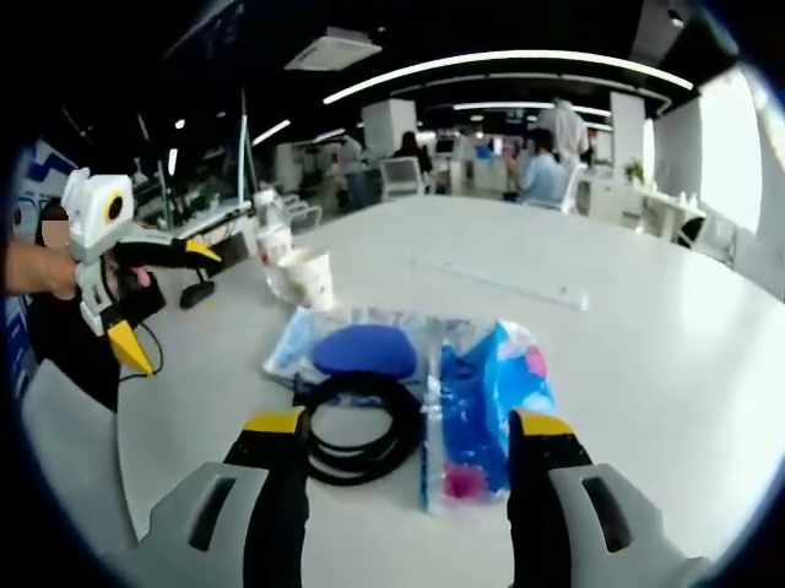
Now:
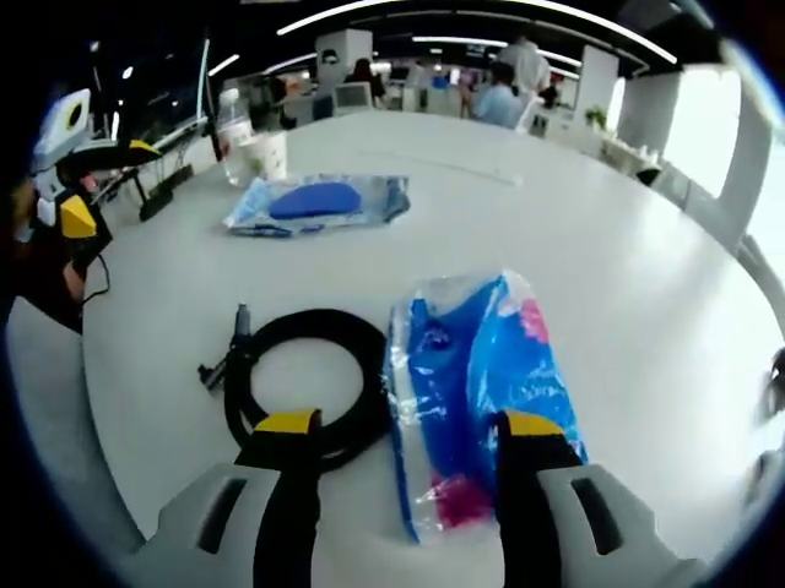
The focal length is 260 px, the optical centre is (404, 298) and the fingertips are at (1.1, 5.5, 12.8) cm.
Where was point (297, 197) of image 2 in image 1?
[344, 344]
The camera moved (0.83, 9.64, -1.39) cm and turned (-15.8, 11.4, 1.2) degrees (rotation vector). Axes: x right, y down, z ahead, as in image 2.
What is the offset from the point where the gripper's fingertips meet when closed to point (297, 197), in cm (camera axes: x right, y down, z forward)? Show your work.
In image 1: (344, 344)
Lens distortion: too large to triangulate
Depth: about 27.1 cm
Right of the camera: about -12.6 cm
Down from the camera: about -11.8 cm
Offset = (right, down, depth) - fingertips = (-12.6, -11.8, 27.1) - (1.1, 5.5, 12.8) = (-13.7, -17.3, 14.3) cm
Between the fingers? no
